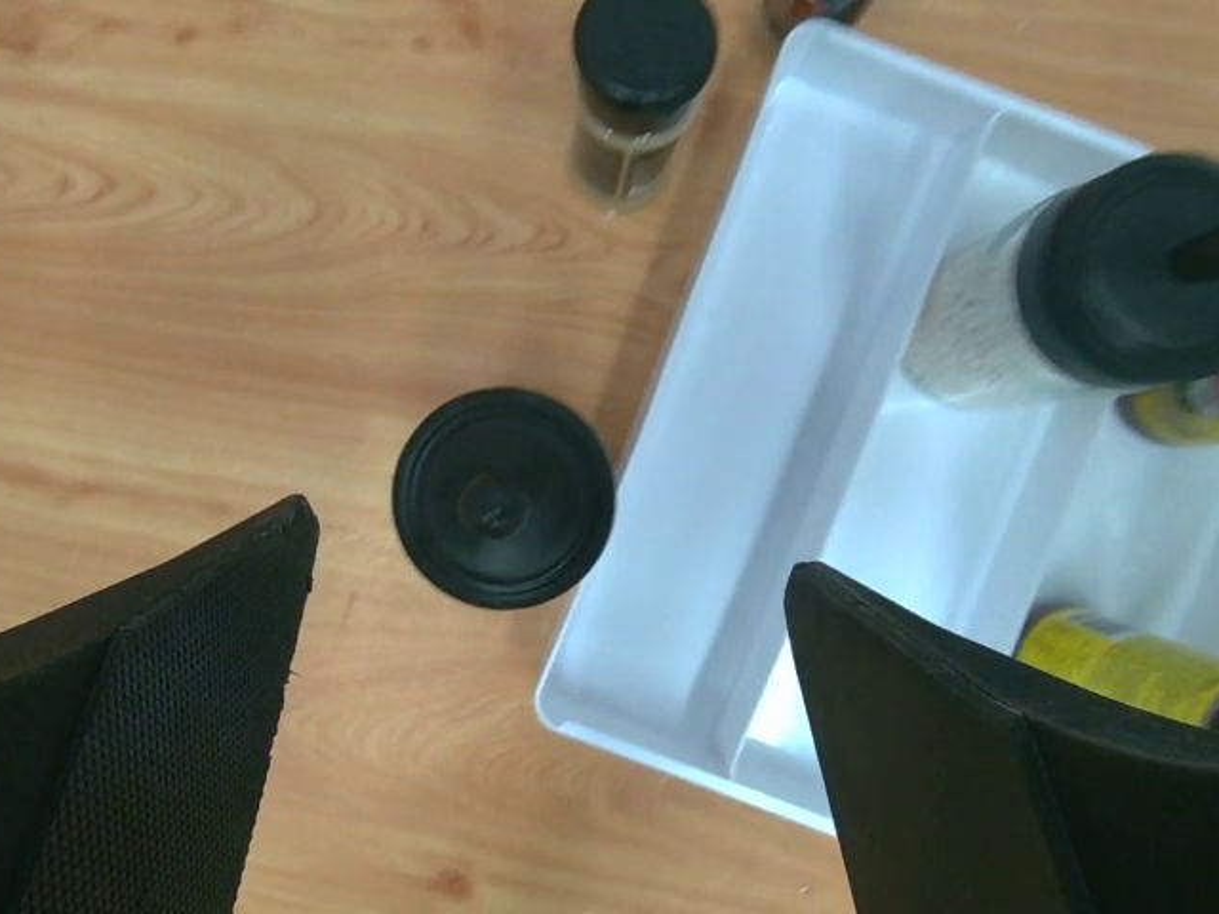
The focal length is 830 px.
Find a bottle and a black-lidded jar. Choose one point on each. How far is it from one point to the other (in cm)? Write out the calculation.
Bottle: at (1117, 294), depth ≈ 21.6 cm
Black-lidded jar: at (646, 39), depth ≈ 22.6 cm
Offset across the image ≈ 14.3 cm
Depth offset = 22.6 − 21.6 = 1.0 cm
Total distance = √(offset across the image² + depth offset²) = √(14.3² + 1.0²) = 14.3 cm
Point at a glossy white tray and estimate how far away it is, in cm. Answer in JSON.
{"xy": [989, 513], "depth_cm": 32.8}
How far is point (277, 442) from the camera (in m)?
0.33
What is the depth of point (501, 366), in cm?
33.3
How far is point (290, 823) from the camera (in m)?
0.34
